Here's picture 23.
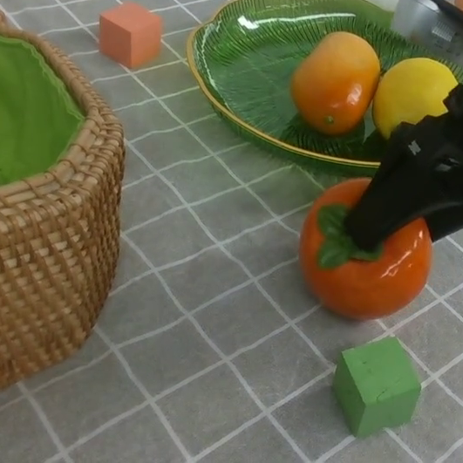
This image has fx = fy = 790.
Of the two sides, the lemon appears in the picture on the right.
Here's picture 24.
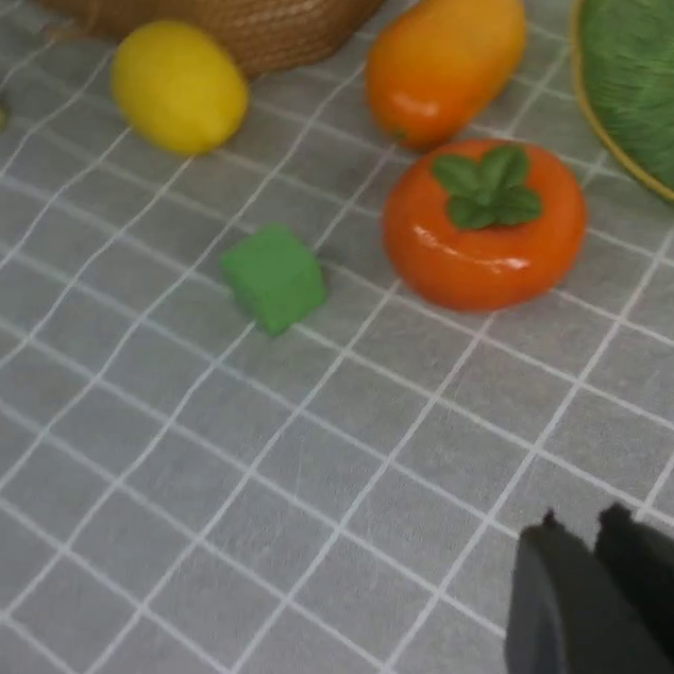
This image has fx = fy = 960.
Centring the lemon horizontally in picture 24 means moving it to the right.
